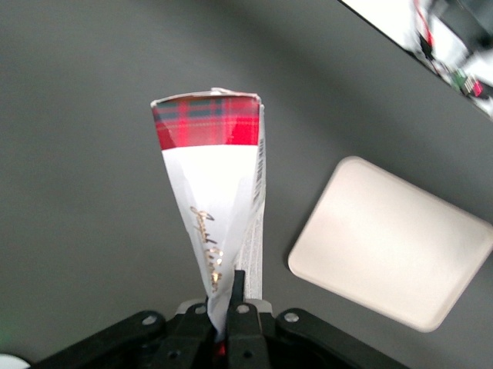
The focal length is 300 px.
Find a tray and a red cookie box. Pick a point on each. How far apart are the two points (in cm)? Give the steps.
Tray: at (393, 238), depth ≈ 61.5 cm
Red cookie box: at (219, 201), depth ≈ 12.0 cm
Gap across the image ≈ 32.6 cm
Depth gap = 61.5 - 12.0 = 49.5 cm
Total distance = sqrt(gap across the image^2 + depth gap^2) = sqrt(32.6^2 + 49.5^2) = 59.3 cm
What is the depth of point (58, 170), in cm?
56.0
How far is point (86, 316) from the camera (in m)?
0.622
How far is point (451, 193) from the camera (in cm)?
60.2
